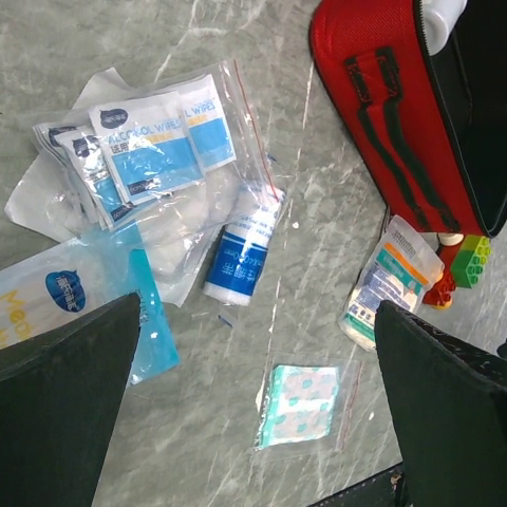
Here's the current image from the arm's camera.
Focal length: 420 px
- 1.5 cm wide hole, the blue-labelled bottle at (243, 255) pass or not
[A] Yes
[B] No
- [B]
- Find the distance between the blue-labelled bottle at (243, 255) and the bandage bag at (300, 406).
[A] 61.1 cm
[B] 31.7 cm
[C] 8.5 cm
[D] 16.5 cm
- [D]
- The bandage bag at (300, 406) or the blue-labelled bottle at (243, 255), farther from camera?
[A] the blue-labelled bottle
[B] the bandage bag
- [B]
- Measure longest side of the blue-labelled bottle at (243, 255).
[A] 3.7 cm
[B] 7.9 cm
- [B]
- Distance of the blue mask package at (53, 301) from the lens?
[A] 19.4 cm
[B] 34.7 cm
[C] 62.1 cm
- [A]
